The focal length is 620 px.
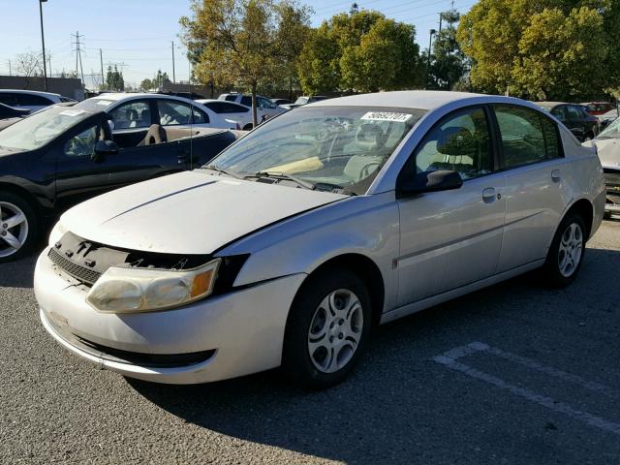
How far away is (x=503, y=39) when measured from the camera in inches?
1217

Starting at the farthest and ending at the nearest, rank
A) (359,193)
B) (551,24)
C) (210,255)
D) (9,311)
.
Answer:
(551,24) → (9,311) → (359,193) → (210,255)

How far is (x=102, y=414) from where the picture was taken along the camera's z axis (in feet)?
10.6

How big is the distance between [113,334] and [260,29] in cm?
2205

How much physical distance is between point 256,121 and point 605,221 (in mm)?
15630

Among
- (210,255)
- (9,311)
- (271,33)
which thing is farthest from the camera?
(271,33)

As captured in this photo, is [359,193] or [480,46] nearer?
[359,193]

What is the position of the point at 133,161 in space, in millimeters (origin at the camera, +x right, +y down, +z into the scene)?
(-1978, -797, 6941)

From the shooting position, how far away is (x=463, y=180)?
4.28 meters

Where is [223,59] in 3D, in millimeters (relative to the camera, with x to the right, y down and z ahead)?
(-3330, -6642, 23828)

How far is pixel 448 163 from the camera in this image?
422cm

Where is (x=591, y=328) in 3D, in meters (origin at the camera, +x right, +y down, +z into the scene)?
(2.07, 0.71, 4.55)

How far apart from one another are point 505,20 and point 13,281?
3016 cm

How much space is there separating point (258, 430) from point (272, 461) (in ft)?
0.91

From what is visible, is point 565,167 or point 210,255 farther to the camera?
point 565,167

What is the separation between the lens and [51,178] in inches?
250

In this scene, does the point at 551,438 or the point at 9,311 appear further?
the point at 9,311

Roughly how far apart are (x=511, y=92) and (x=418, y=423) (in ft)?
103

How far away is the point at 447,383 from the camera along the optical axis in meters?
3.64

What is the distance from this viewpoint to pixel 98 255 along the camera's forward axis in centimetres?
330

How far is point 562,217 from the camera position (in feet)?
17.0

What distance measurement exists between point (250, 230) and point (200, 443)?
107 cm

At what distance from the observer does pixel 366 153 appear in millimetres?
4043
